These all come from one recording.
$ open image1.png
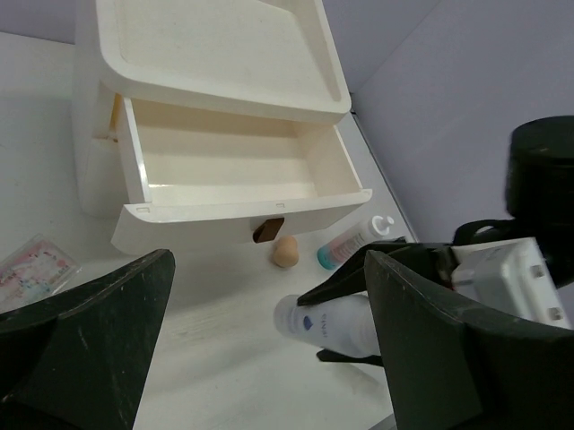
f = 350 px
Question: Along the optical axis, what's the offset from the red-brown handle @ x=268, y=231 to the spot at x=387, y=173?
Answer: 55 centimeters

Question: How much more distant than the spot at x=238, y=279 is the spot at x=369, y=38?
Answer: 26 centimeters

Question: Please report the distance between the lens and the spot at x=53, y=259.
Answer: 40 centimeters

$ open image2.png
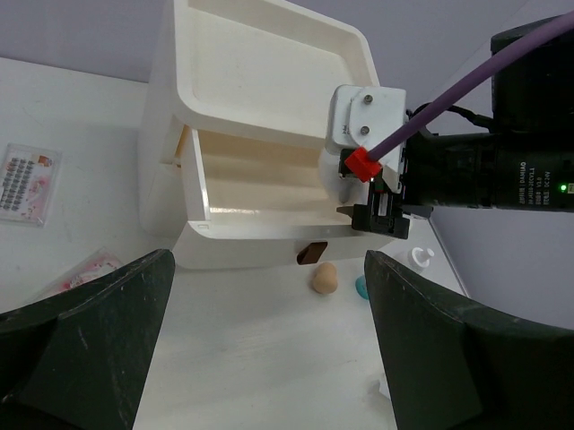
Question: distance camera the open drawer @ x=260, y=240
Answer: 31 centimeters

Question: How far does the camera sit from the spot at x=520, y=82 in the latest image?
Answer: 20 centimeters

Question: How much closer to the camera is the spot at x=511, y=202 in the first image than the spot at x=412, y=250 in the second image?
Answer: 46 centimeters

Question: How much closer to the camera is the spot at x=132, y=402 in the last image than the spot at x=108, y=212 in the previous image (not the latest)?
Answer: 35 centimeters

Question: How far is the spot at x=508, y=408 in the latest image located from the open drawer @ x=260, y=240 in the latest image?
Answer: 26 centimeters

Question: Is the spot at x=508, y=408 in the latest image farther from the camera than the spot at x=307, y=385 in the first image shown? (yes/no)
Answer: No

